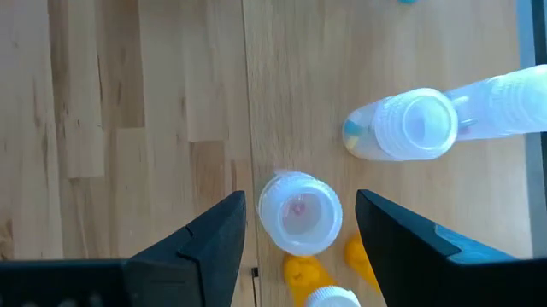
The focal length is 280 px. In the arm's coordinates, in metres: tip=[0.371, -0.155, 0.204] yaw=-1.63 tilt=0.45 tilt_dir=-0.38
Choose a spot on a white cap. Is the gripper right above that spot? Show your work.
White cap: pixel (335, 292)
Spot straight below the gripper: (302, 199)
Offset right in the picture ≈ 0.012 m
Offset up in the picture ≈ -0.037 m
Picture right, in the arm's axes = (cos(yaw), sin(yaw)) = (cos(-1.63), sin(-1.63)) = (-0.059, -0.998)
Picture up, in the arm's axes = (-sin(yaw), cos(yaw)) = (0.998, -0.059)
Move = offset right × picture right + offset up × picture up = 0.012 × (-0.059, -0.998) + (-0.037) × (0.998, -0.059) = (-0.038, -0.010) m
Target = tip + move = (0.371, -0.155) + (-0.038, -0.010) = (0.333, -0.165) m
Length of the move = √((-0.038)² + (-0.010)²) = 0.039 m
Lined up (within 0.02 m)? 0.039 ≥ 0.02, so no
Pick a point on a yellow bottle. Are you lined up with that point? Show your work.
Yellow bottle: pixel (355, 257)
Spot straight below the gripper: (302, 199)
Offset right in the picture ≈ 0.045 m
Offset up in the picture ≈ -0.040 m
Picture right, in the arm's axes = (cos(yaw), sin(yaw)) = (cos(-1.63), sin(-1.63)) = (-0.059, -0.998)
Picture up, in the arm's axes = (-sin(yaw), cos(yaw)) = (0.998, -0.059)
Move = offset right × picture right + offset up × picture up = 0.045 × (-0.059, -0.998) + (-0.040) × (0.998, -0.059) = (-0.043, -0.043) m
Target = tip + move = (0.371, -0.155) + (-0.043, -0.043) = (0.328, -0.198) m
Length of the move = √((-0.043)² + (-0.043)²) = 0.061 m
Lined up (within 0.02 m)? 0.061 ≥ 0.02, so no
